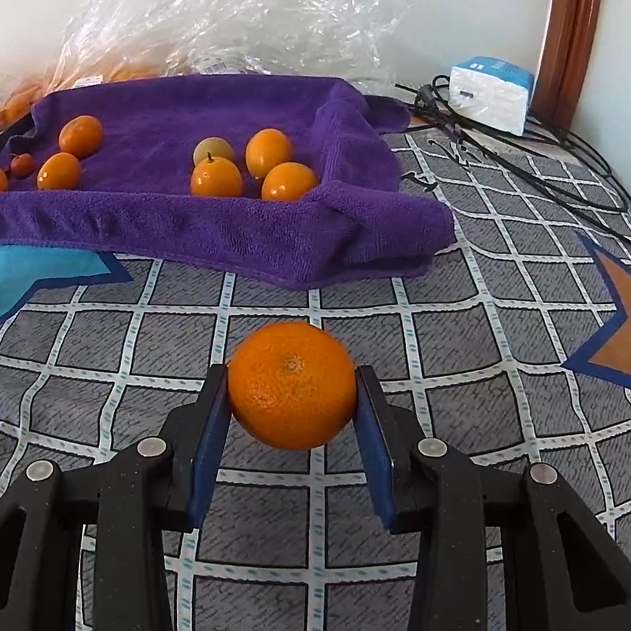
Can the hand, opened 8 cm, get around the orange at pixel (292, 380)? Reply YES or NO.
YES

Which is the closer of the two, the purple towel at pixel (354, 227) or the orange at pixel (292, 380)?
The orange

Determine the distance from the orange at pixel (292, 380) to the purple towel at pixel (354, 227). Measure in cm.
9.3 cm

